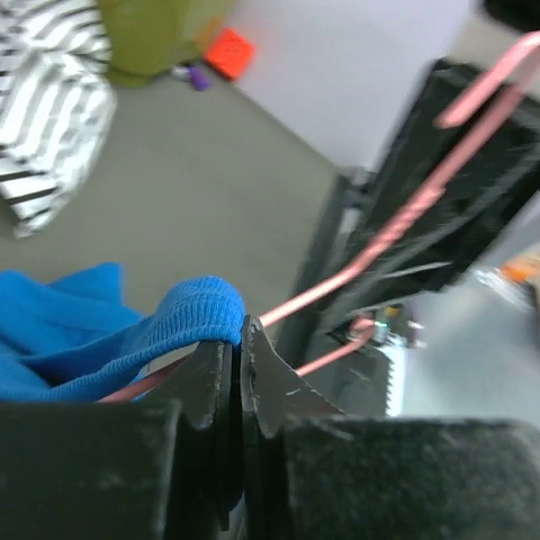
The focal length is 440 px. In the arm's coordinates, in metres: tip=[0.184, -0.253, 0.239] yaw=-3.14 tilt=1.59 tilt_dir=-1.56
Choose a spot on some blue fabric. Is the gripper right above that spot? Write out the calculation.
Blue fabric: pixel (62, 340)
Spot straight below the gripper: (84, 486)
Error right in the picture ≈ -0.044 m
Error up in the picture ≈ 0.081 m
Picture right, in the arm's axes = (cos(yaw), sin(yaw)) = (cos(-3.14), sin(-3.14)) = (-1.000, -0.002)
Picture up, in the arm's axes = (-sin(yaw), cos(yaw)) = (0.002, -1.000)
Move = error right × picture right + error up × picture up = -0.044 × (-1.000, -0.002) + 0.081 × (0.002, -1.000) = (0.044, -0.081) m
Goal = tip + move = (0.184, -0.253) + (0.044, -0.081) = (0.228, -0.334) m
Length of the move = √(0.044² + (-0.081)²) = 0.092 m
Lined up (within 0.02 m)? 0.092 ≥ 0.02, so no
